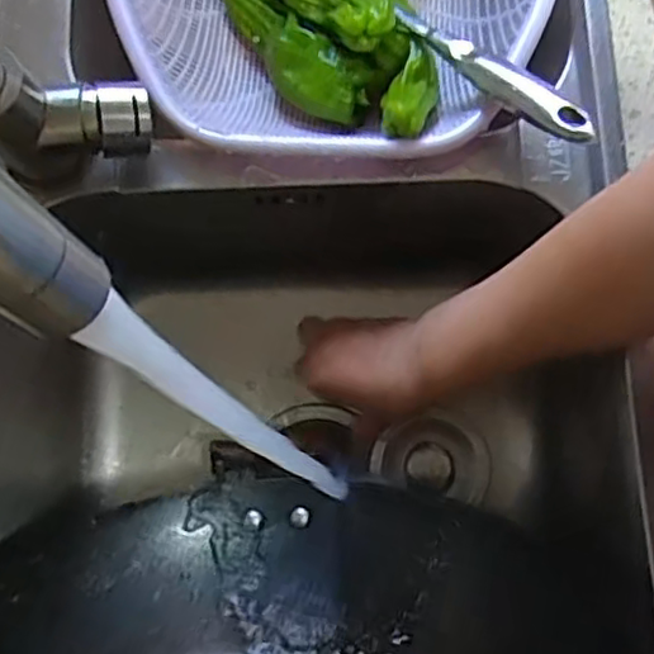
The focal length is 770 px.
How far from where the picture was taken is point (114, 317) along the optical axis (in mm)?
199

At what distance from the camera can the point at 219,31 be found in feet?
1.751

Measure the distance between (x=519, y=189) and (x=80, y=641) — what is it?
1.189ft

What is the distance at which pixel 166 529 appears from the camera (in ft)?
1.663

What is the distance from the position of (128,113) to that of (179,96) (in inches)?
1.79

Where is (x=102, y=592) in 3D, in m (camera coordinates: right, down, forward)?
(-0.132, 0.157, 0.481)

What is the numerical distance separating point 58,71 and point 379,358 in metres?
0.257

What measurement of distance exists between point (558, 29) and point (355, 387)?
0.252 metres

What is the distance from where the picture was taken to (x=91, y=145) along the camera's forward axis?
0.416 m

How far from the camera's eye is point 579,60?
17.65 inches

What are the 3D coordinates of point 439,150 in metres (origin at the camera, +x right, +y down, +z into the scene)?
(0.065, -0.101, 0.428)

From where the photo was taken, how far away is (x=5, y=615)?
17.41 inches

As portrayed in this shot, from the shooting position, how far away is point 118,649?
470 mm

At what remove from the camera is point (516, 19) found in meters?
0.461

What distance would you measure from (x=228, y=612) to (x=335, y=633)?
2.67 inches

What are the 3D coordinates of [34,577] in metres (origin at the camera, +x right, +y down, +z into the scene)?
(-0.163, 0.140, 0.461)

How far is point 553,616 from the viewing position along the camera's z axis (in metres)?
0.415

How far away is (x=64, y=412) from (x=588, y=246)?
1.312 feet
